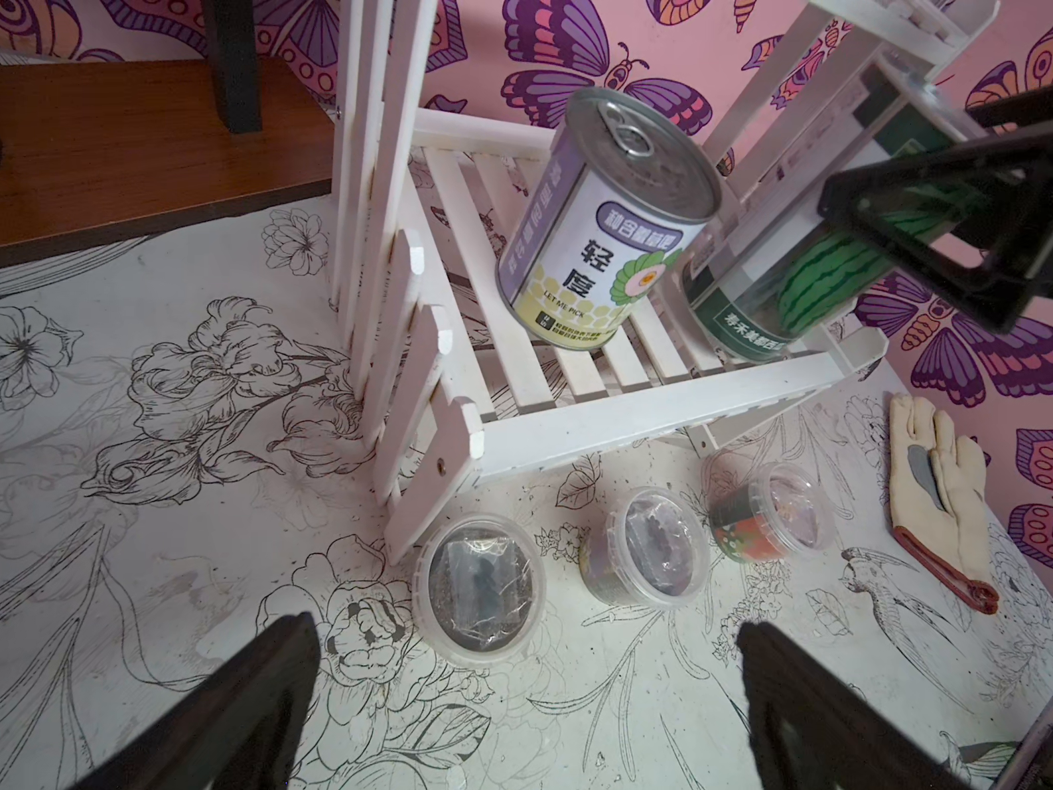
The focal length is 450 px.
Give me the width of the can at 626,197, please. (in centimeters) 6.3 centimeters
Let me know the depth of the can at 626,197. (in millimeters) 162 millimeters
